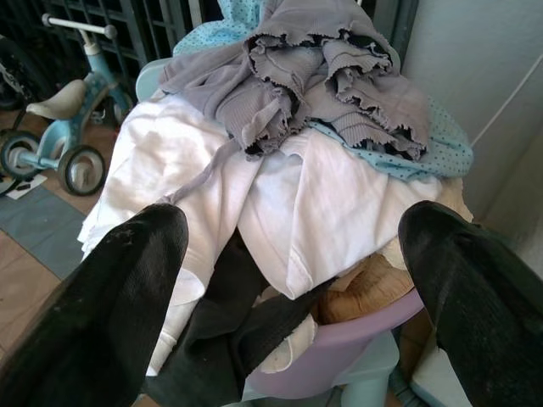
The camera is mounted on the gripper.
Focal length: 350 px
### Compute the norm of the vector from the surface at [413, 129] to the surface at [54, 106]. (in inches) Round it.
48

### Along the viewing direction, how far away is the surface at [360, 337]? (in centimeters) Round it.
25

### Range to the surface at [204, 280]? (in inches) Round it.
9

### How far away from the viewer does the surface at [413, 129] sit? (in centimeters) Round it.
26

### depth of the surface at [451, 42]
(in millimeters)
800

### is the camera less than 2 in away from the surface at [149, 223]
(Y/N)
N

